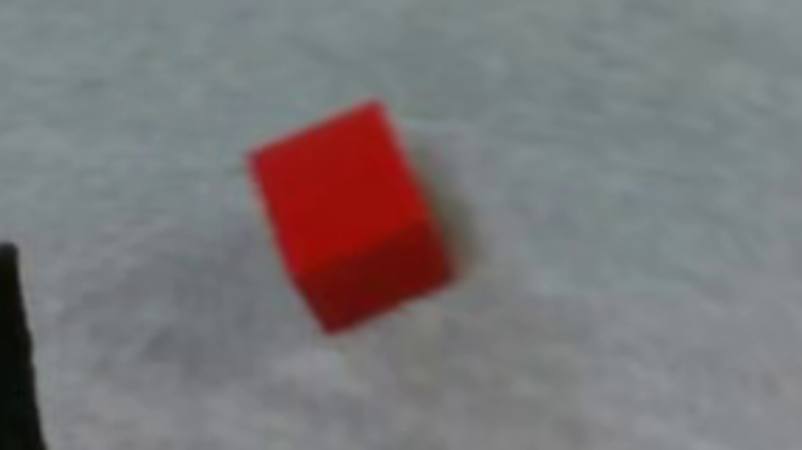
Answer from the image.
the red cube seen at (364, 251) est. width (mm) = 38
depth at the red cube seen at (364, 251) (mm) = 427
